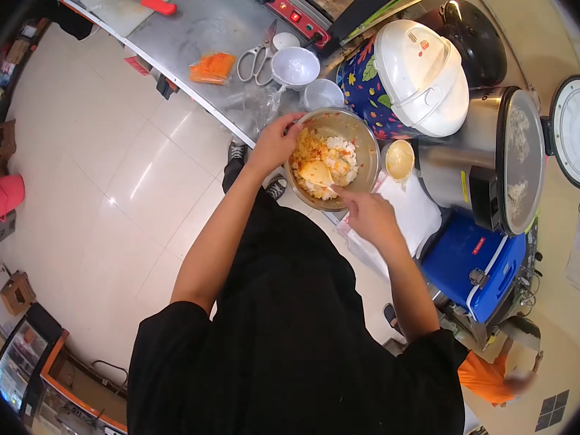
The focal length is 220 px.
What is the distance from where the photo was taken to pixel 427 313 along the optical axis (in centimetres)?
32.9

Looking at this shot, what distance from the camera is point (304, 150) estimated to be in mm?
460

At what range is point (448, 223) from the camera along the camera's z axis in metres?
0.642

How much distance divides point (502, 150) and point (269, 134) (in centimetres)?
45.0

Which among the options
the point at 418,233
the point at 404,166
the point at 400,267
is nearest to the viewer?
the point at 400,267

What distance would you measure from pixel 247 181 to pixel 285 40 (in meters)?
0.377

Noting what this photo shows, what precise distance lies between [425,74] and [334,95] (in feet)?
0.720

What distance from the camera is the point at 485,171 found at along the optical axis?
30.4 cm

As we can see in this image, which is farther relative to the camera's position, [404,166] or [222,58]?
[404,166]

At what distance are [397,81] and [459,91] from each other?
6.56 inches

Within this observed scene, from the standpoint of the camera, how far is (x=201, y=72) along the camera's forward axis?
0.372m

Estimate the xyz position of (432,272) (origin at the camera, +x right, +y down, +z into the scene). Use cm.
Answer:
(50.6, 19.7, 66.2)

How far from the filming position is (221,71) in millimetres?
388

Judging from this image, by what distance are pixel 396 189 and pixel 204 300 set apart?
0.530 meters

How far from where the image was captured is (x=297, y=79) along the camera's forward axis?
40.8cm

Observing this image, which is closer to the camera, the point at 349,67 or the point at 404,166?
the point at 349,67

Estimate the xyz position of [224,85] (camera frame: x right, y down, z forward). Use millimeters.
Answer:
(-141, -280, 403)

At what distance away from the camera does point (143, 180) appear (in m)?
3.243

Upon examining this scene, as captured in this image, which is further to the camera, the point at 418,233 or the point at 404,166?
the point at 418,233

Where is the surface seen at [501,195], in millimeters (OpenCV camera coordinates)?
(425, -45, 295)

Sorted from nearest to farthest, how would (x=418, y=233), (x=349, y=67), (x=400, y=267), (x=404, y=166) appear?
(x=400, y=267)
(x=349, y=67)
(x=404, y=166)
(x=418, y=233)

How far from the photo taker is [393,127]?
0.380 metres

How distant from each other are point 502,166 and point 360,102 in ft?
1.070
